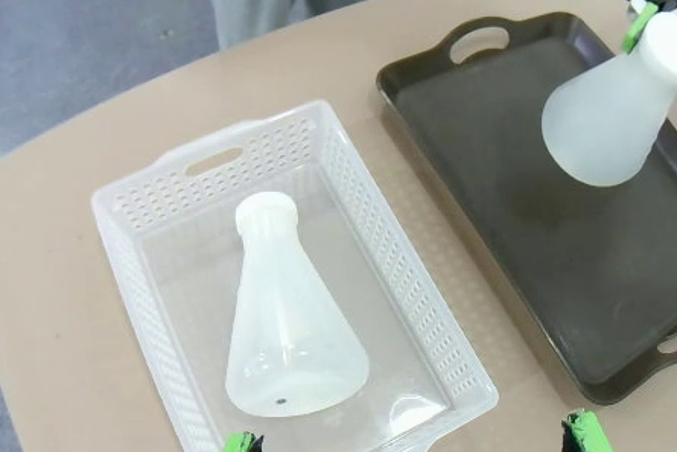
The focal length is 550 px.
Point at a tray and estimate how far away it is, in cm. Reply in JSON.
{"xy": [165, 219], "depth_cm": 46.4}
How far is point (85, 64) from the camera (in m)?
1.536
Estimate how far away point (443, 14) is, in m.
0.599
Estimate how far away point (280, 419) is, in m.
0.432
